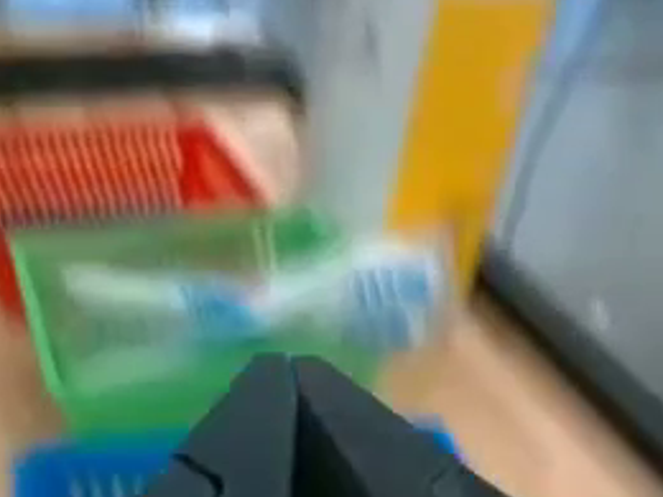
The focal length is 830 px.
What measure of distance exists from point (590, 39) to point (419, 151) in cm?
388.5

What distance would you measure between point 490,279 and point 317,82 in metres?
0.159

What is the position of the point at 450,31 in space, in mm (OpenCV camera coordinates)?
(49, -93, 363)

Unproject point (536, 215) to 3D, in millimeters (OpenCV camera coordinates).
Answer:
(570, -94, 2440)

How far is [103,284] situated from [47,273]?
0.027 metres

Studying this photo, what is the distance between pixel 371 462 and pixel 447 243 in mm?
356

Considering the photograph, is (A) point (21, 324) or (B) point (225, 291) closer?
(B) point (225, 291)

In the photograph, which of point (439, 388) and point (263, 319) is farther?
point (439, 388)

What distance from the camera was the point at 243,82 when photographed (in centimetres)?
70.3

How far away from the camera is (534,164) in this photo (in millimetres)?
2727

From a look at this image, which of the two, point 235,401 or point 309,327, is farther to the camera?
point 309,327

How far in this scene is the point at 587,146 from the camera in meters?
2.909

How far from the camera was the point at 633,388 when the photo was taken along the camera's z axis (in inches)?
16.32

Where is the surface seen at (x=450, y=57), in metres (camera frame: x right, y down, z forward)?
(0.050, -0.083, 0.370)

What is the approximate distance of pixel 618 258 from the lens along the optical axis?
229.5 cm

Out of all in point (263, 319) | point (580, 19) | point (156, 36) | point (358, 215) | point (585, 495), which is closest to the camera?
point (263, 319)

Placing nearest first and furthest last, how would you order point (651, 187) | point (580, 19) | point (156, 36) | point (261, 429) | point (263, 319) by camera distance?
point (261, 429) < point (263, 319) < point (156, 36) < point (651, 187) < point (580, 19)

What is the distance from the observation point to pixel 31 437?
341mm

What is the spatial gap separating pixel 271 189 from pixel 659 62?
365.3cm

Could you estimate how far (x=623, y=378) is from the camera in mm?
421

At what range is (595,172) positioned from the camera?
2.734 meters

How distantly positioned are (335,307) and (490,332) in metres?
0.150

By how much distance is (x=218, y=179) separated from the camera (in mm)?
484
